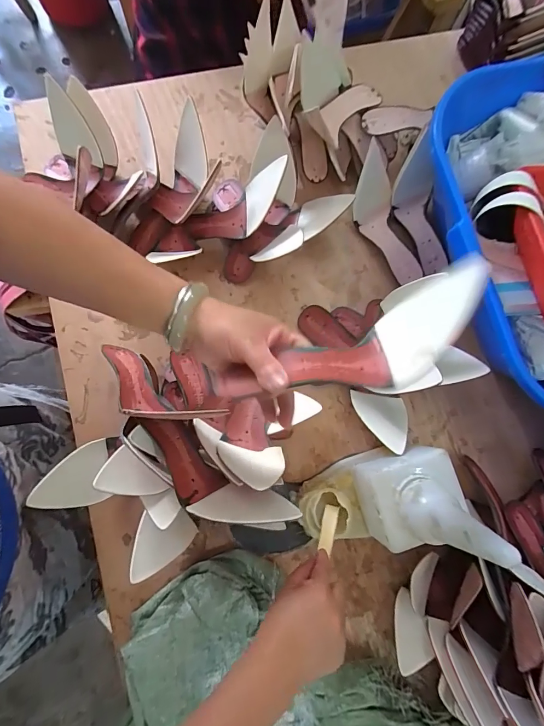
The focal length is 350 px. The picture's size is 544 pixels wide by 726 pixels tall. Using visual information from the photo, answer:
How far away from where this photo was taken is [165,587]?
507mm

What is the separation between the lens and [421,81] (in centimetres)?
78.2

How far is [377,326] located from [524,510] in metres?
0.392

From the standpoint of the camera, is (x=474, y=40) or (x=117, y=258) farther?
(x=474, y=40)

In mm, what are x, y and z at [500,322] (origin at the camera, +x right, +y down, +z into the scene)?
(283, -50, 439)

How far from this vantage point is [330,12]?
23.99 inches

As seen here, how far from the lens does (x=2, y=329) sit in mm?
1261

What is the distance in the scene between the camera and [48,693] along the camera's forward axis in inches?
44.09

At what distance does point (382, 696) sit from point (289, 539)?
8.78 inches

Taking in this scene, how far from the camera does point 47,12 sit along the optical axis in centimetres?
146.7

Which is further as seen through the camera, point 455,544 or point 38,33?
point 38,33

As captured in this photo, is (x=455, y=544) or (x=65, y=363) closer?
(x=455, y=544)

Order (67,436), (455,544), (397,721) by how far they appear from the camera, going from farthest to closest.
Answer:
(67,436) → (397,721) → (455,544)

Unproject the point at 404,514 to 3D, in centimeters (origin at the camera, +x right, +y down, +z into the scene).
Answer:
(15.8, 18.1, 42.3)

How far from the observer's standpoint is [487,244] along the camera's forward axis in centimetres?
51.6

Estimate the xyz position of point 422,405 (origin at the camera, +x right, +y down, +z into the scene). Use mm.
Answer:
(251, 72, 592)

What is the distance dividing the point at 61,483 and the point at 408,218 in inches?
26.82

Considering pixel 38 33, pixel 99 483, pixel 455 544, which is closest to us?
pixel 455 544

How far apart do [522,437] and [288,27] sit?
0.731 m

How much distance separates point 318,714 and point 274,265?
2.135ft

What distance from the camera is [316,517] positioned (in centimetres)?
50.1

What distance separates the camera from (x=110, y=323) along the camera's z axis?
577mm

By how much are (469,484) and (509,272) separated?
1.037 feet
